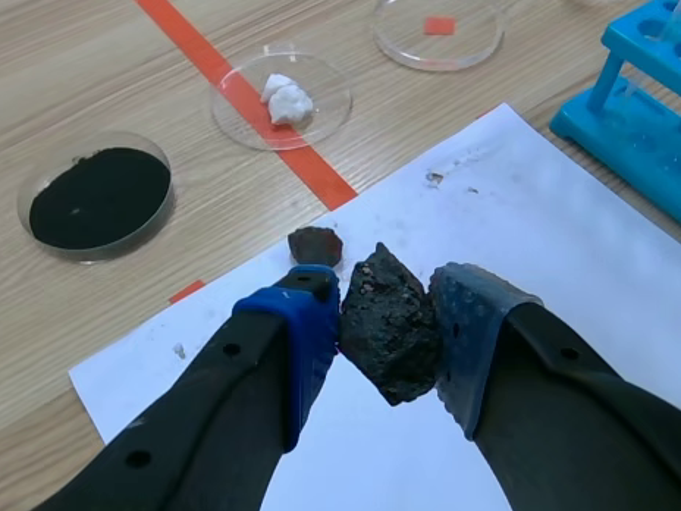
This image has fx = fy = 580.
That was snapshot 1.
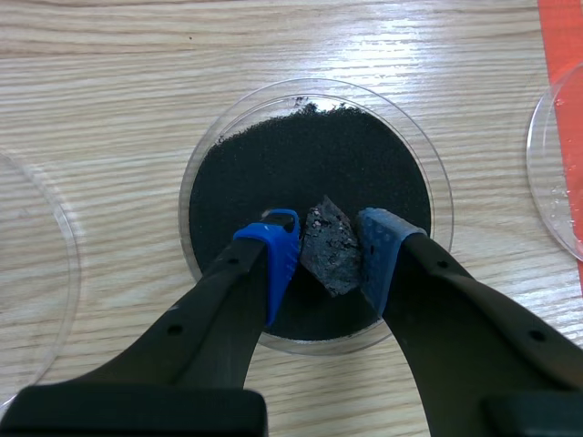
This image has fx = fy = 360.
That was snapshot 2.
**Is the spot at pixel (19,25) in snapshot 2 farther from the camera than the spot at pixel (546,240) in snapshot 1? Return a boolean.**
False

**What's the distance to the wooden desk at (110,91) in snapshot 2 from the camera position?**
12.5 cm

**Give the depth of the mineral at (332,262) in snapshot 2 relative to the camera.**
13.9 cm

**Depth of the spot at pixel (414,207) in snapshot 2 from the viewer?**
13.5 cm

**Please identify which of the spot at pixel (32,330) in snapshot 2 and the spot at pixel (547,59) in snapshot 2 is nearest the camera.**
The spot at pixel (32,330) in snapshot 2

